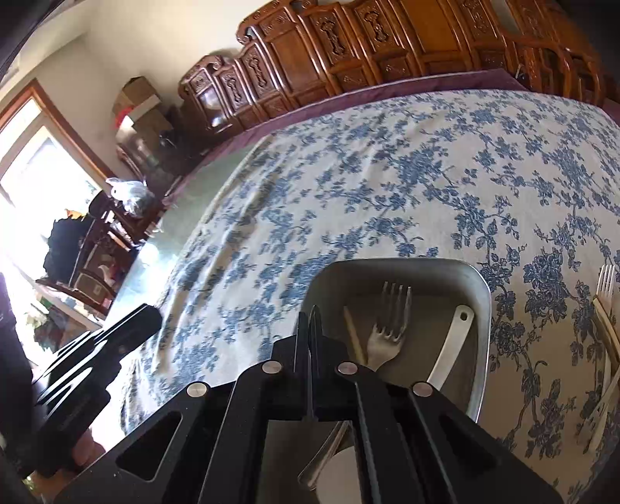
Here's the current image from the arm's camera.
Pixel 164,161 has a depth from the camera of 1448 millimeters.
Pixel 236,75 has a depth from the camera of 1084 millimeters.
Pixel 336,224 has a depth from the camera of 275 millimeters.
